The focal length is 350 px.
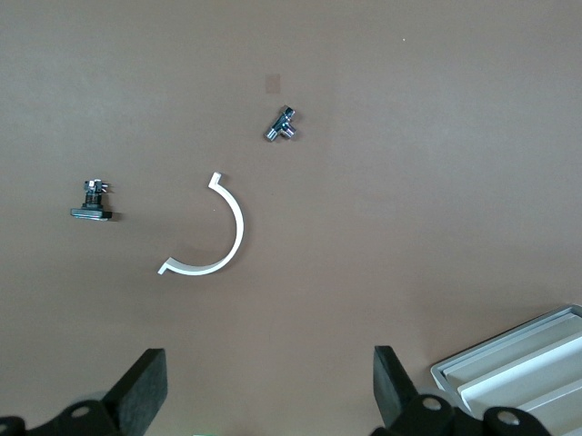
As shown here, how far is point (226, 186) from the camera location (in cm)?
57.9

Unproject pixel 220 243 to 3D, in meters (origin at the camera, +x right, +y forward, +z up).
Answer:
(-0.124, 0.595, -0.037)

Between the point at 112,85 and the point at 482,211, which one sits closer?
the point at 112,85

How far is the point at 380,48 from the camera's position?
1.790 ft

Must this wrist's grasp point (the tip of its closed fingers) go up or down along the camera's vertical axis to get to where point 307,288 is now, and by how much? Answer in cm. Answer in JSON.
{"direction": "down", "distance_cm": 5.3}

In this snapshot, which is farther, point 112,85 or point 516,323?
point 516,323

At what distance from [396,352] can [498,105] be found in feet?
1.49

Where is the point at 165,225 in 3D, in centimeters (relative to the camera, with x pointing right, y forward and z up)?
(-21.5, 58.9, -0.6)

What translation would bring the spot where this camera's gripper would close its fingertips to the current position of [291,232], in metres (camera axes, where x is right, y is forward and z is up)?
(0.006, 0.429, 0.044)

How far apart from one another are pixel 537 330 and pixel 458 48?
0.49m

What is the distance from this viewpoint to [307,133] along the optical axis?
1.858 ft

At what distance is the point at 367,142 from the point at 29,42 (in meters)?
0.55

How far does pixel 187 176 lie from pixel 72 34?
274 mm

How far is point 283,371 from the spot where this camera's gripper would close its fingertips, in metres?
0.52

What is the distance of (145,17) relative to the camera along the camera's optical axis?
1.754 ft

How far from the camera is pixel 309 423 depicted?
654 mm

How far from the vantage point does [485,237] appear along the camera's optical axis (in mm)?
598

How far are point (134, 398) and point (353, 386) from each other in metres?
0.60

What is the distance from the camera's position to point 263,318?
0.62 meters

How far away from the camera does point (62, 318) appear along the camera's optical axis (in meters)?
0.61

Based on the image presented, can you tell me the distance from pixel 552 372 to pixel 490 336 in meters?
0.11

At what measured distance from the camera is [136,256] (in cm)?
59.7

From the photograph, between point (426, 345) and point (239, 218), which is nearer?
point (239, 218)

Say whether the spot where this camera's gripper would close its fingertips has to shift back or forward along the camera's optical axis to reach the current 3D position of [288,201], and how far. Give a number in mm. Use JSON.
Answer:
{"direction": "forward", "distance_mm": 420}

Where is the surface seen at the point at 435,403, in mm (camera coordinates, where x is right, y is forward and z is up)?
(42, 103, -54)
